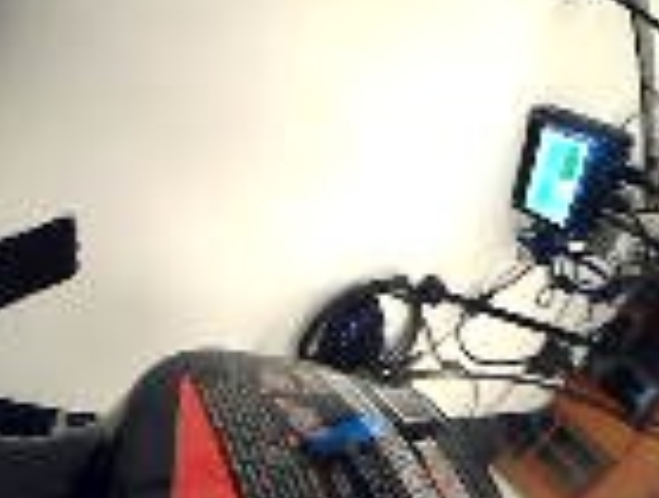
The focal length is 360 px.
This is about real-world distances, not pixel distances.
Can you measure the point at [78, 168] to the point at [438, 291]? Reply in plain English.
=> The distance from the point at [78, 168] to the point at [438, 291] is 33.8 centimetres.
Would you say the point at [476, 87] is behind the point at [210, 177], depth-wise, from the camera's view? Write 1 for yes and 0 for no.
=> 1
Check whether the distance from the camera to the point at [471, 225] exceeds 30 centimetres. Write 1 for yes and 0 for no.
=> 1
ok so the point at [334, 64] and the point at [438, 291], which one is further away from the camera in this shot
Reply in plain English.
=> Of the pair the point at [334, 64] and the point at [438, 291], the one farther out is the point at [438, 291].
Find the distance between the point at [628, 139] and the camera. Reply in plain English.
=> The image puts the point at [628, 139] at a depth of 28.5 centimetres.
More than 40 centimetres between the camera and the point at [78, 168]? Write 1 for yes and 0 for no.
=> 0
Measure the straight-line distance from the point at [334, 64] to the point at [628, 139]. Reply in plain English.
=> The actual distance between the point at [334, 64] and the point at [628, 139] is close to 30.3 centimetres.
